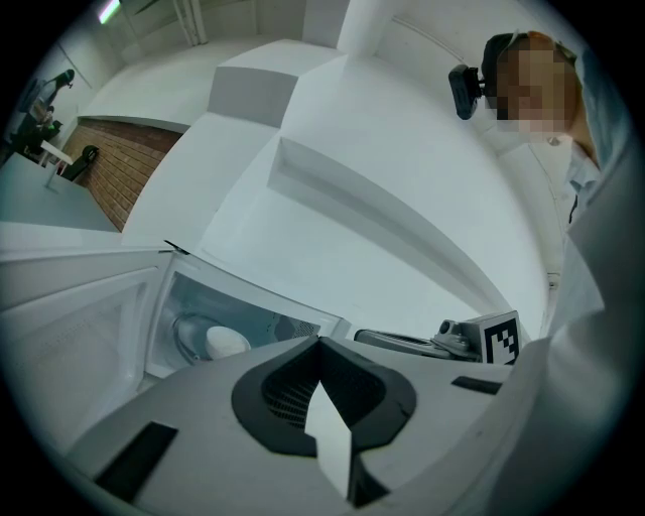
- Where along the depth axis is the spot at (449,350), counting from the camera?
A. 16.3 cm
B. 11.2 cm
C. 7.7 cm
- B
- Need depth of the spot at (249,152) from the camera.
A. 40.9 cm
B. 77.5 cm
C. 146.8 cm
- A
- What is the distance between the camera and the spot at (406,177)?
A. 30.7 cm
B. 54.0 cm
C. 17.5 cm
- B
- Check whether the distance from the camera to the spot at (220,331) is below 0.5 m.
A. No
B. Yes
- B
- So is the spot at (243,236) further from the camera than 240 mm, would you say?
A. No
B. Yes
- B
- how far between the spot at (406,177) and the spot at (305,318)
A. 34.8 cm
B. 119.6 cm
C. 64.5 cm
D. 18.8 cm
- C
